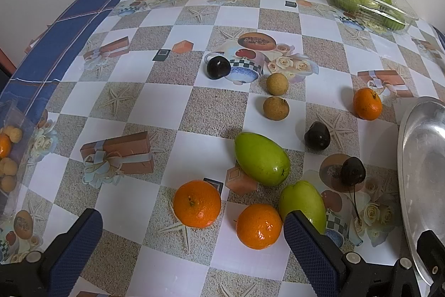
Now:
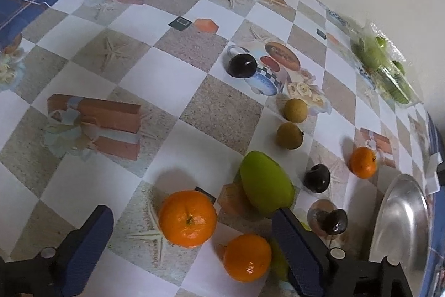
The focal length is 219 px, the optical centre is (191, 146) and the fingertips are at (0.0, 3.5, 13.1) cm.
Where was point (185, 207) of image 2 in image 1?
[186, 193]
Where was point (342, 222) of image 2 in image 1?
[358, 171]
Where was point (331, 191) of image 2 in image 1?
[340, 143]
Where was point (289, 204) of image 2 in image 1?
[288, 169]
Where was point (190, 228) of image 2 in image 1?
[195, 210]
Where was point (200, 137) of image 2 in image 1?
[198, 138]
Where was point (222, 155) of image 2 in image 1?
[220, 146]
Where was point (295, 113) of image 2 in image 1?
[274, 87]
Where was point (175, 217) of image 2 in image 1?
[181, 204]
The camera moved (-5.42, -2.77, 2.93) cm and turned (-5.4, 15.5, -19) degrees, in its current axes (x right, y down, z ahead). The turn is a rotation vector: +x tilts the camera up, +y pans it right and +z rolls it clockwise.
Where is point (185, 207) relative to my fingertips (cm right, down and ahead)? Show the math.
Same point in image 1: (186, 193)
Lens distortion: small
With the camera's turn undone = (186, 193) rotated by (5.4, -15.5, 19) degrees = (114, 160)
Parallax in x = 114 - 185 = -71 px
Pixels from centre = 114 - 191 = -77 px
Depth = (focal length × move right - pixels from centre × move ahead) / parallax = (219 × (-5.42) - (-77) × 2.93) / (-71) = (-1186.98 - (-225.61)) / (-71) = -961.37 / (-71) = 13.5 cm
Right of the camera = (x - centre x) × depth / focal length = (185 - 191) × 13.5 / 219 = -0.4 cm
Down from the camera = (y - centre y) × depth / focal length = (207 - 146) × 13.5 / 219 = 3.8 cm
Offset = (right, down, depth) - fingertips = (-0.4, 3.8, 13.5) - (0.0, 3.5, 13.1) = (-0.4, 0.3, 0.4) cm
Would the fingertips close on that exact spot? yes
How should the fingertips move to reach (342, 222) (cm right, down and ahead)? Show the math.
Same point in image 1: (358, 171)
Lens distortion: too large to triangulate
Depth by eye ≈ 16.4 cm
Right of the camera ≈ 14.5 cm
Down from the camera ≈ 7.3 cm
Offset = (right, down, depth) - fingertips = (14.5, 7.3, 16.4) - (0.0, 3.5, 13.1) = (14.5, 3.8, 3.3) cm
Would the fingertips close on that exact spot? no
